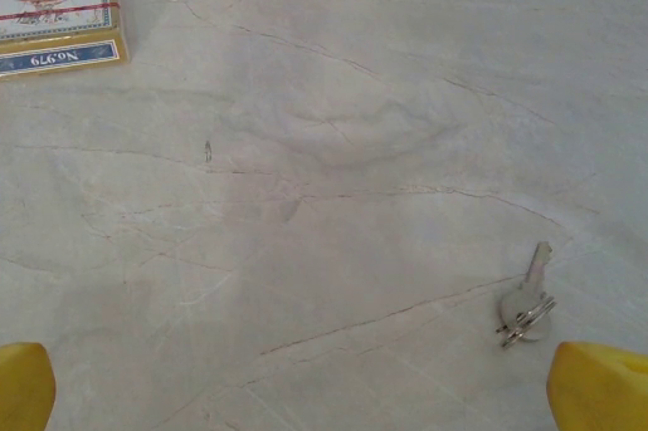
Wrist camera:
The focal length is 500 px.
The left/right gap between the gripper fingers and the key at (526, 303) measures 0.07 meters right.
Only counting the approach direction, the key at (526, 303) is forward of the fingertip plane by 0.06 meters.
